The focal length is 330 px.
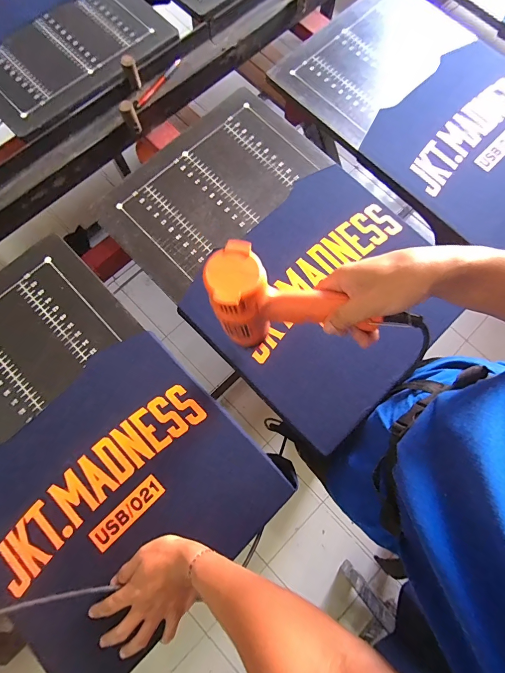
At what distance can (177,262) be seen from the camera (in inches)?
23.06

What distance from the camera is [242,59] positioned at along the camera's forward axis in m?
0.720

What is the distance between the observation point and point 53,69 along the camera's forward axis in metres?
0.679

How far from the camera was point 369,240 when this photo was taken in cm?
59.9

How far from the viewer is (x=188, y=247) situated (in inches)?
23.27

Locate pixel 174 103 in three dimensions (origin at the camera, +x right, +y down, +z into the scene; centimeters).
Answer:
(-15.4, -45.8, 65.0)

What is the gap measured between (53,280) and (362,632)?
59.19 inches

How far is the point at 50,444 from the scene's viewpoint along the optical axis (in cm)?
50.7

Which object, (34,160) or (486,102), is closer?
(34,160)

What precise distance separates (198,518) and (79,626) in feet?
0.695

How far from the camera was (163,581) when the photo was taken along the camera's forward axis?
0.434 m

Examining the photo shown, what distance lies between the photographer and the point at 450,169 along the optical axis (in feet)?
2.137

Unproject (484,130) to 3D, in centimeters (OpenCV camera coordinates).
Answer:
(47.3, -42.1, 67.6)

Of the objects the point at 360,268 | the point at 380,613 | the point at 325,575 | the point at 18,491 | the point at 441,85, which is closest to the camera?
the point at 360,268

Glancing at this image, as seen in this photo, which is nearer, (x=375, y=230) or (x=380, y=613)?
(x=375, y=230)

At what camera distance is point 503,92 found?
70.4cm

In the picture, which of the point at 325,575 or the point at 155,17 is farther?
the point at 325,575

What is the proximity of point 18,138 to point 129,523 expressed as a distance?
73.5 centimetres

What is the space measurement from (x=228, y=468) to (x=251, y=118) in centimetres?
65.1

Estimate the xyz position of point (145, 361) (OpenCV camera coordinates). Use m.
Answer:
(-0.175, 0.041, 0.540)

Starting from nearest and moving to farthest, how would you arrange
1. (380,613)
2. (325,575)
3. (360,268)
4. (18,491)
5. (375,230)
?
(360,268) < (18,491) < (375,230) < (380,613) < (325,575)

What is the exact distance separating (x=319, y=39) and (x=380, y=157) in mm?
348

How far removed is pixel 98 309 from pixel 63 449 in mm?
228
